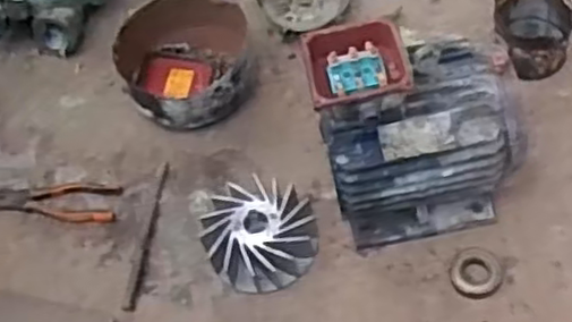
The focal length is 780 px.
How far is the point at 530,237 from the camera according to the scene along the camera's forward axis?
0.927 m

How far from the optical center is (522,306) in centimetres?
88.4

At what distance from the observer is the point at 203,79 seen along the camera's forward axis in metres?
1.144

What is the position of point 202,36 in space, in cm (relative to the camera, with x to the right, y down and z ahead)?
(-12.2, -18.1, 114.7)

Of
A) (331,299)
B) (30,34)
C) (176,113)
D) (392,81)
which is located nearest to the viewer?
(392,81)

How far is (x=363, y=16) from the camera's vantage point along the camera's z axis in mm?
1152

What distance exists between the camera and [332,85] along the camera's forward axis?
2.736 feet

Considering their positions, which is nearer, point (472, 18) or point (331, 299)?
point (331, 299)

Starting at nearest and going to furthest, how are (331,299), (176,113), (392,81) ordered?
(392,81)
(331,299)
(176,113)

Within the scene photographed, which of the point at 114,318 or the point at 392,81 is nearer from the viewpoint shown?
the point at 392,81

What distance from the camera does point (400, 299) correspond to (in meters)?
0.911

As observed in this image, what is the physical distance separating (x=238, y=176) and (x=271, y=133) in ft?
0.272

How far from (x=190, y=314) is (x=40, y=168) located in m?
0.322

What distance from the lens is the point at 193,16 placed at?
44.43 inches

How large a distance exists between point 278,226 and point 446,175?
21.5 cm

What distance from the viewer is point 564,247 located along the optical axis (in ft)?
2.993

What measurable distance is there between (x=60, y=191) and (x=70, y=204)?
29 millimetres

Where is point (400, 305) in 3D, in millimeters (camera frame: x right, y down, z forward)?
(133, 168, 907)

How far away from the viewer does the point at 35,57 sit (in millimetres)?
1192

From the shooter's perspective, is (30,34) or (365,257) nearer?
(365,257)

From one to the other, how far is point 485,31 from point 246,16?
1.137 feet

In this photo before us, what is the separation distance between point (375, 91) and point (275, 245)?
0.239 metres

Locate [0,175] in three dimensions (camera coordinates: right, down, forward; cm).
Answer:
(-38.9, 1.9, 108.2)
